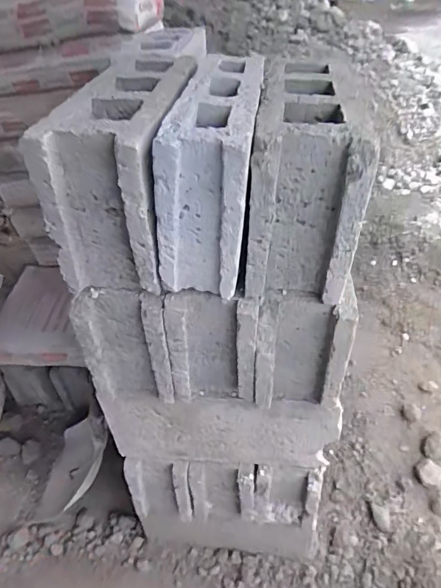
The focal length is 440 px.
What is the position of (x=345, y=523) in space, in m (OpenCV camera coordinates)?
(0.314, 0.577, 1.111)

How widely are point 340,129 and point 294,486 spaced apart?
66.9 centimetres

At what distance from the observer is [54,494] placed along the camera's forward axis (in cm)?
120.1

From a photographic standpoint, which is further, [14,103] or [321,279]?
[14,103]

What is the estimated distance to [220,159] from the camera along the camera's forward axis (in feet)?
1.408

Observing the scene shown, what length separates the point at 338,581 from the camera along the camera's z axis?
1011 mm

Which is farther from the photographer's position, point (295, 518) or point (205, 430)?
point (295, 518)

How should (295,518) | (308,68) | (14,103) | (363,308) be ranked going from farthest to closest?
(363,308) > (14,103) > (295,518) > (308,68)

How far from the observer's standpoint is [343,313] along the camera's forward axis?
0.542 meters

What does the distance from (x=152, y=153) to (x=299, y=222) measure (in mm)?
180

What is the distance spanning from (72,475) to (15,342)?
420mm

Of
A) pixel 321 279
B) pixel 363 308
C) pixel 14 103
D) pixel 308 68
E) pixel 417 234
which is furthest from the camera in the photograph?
pixel 417 234

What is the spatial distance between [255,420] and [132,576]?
2.071ft

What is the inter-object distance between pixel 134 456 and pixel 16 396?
0.788 meters

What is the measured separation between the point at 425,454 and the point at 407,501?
0.503 ft

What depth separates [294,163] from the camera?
0.445 meters

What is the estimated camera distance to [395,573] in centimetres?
100.7

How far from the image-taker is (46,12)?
3.386 feet

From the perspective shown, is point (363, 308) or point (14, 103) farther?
point (363, 308)

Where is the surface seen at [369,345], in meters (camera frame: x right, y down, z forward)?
(0.541, 0.186, 1.597)

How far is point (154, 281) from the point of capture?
536 millimetres

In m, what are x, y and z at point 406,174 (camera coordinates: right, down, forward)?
(1.052, -0.677, 2.495)

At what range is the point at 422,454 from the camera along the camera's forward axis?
125.8 cm
